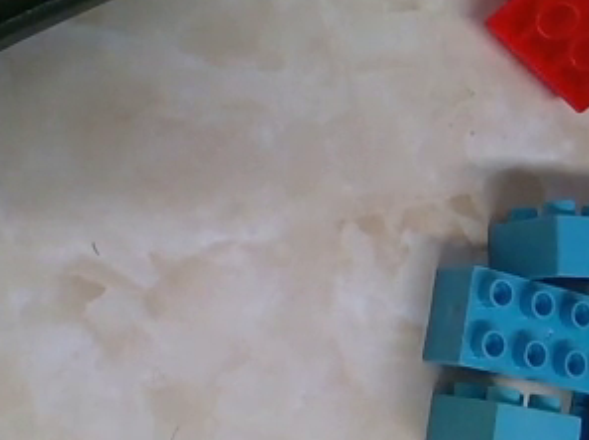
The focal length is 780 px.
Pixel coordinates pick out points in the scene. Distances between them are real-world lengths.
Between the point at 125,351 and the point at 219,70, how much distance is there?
90 millimetres

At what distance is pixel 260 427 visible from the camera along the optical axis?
0.766 ft

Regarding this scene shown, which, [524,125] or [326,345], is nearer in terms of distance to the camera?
[326,345]

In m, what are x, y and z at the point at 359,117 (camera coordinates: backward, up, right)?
(-0.262, 0.033, 0.020)

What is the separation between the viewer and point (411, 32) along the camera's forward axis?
274 mm

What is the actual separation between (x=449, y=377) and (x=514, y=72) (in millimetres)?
110

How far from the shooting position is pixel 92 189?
0.721ft

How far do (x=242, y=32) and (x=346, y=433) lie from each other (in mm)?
129

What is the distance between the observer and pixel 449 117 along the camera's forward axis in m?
0.277

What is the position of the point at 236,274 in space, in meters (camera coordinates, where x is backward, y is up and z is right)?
(-0.236, -0.017, -0.018)

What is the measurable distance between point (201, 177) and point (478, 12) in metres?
0.121

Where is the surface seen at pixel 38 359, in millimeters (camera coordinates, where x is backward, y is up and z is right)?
(-207, -39, -71)

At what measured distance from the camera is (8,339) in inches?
8.04

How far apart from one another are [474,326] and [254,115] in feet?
0.308

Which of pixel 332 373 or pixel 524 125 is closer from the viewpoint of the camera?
pixel 332 373

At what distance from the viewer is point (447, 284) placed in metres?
0.261

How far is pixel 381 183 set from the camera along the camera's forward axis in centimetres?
26.2

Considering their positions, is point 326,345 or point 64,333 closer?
point 64,333

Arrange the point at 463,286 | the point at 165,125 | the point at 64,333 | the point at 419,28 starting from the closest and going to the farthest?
the point at 64,333, the point at 165,125, the point at 463,286, the point at 419,28

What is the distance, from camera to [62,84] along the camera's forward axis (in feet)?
0.721

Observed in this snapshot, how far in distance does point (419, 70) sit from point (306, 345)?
0.101m

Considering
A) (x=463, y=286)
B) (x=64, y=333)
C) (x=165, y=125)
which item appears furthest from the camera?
(x=463, y=286)

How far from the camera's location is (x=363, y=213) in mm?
258
